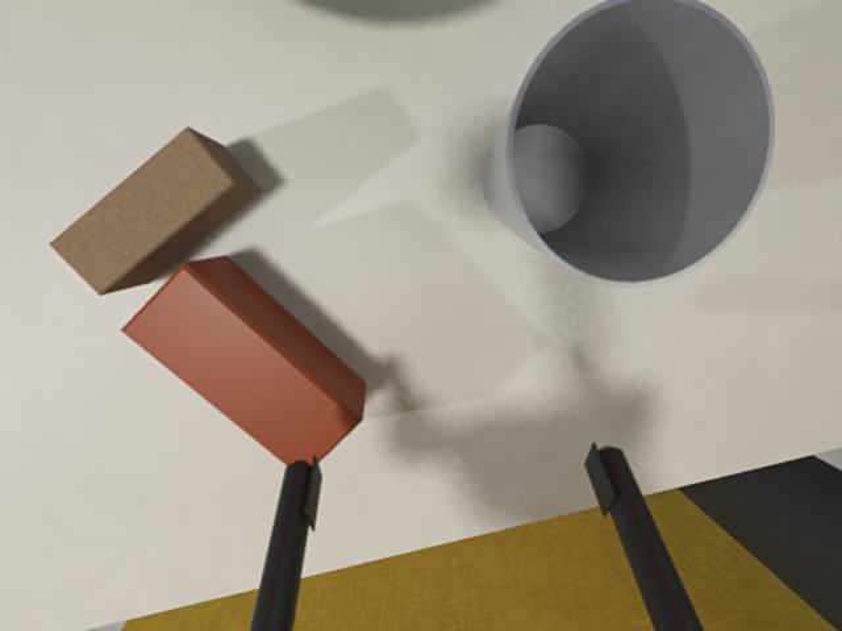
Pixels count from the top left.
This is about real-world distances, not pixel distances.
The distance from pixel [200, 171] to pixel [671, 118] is 14.5 cm.
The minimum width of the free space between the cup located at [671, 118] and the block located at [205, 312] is 8.0 cm.
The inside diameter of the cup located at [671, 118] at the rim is 6.4 cm.
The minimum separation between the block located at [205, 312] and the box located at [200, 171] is 1.0 cm.
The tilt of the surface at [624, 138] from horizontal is 81 deg.
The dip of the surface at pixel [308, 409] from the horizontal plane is 0 deg.
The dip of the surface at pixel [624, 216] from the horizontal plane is 81 deg.
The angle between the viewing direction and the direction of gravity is 13 deg.
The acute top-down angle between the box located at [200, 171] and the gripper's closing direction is 36 deg.
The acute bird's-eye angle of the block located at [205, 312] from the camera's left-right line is 46 deg.
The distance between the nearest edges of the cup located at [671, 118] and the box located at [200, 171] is 8.1 cm.
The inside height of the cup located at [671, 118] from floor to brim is 7.3 cm.
